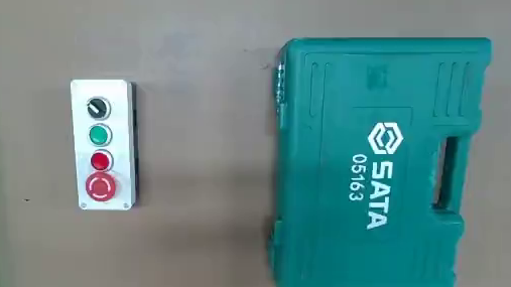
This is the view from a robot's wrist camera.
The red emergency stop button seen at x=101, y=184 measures 3.7 cm across.
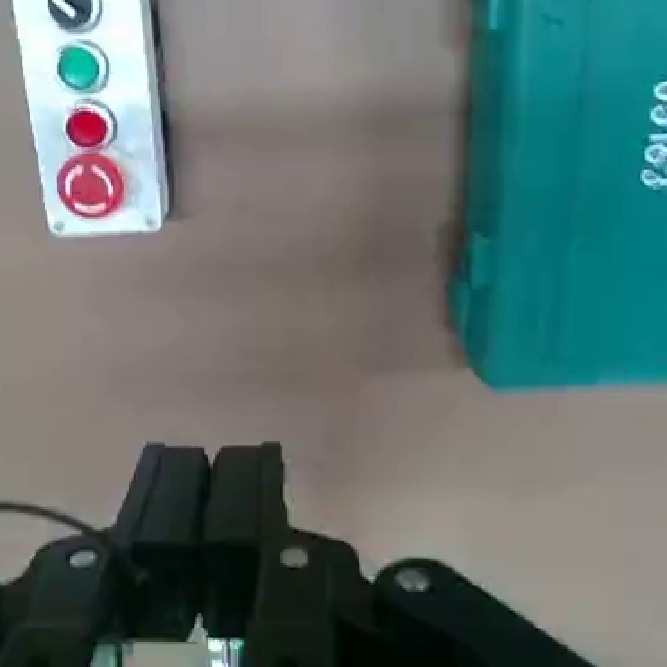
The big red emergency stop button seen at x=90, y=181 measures 3.7 cm across.
